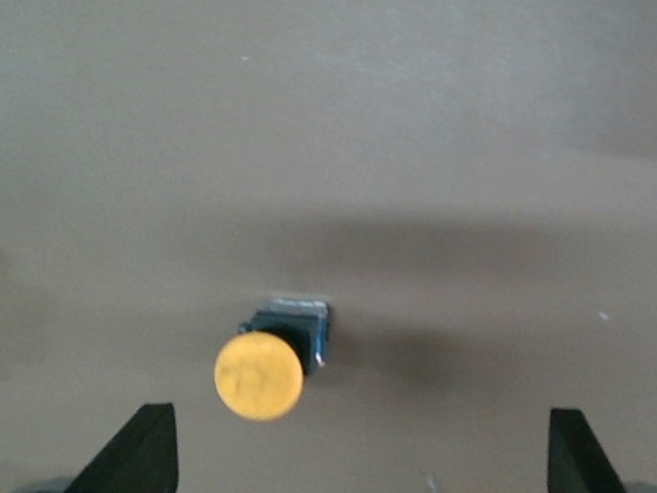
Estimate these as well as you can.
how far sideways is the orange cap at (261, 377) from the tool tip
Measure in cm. 5.3cm to the left.
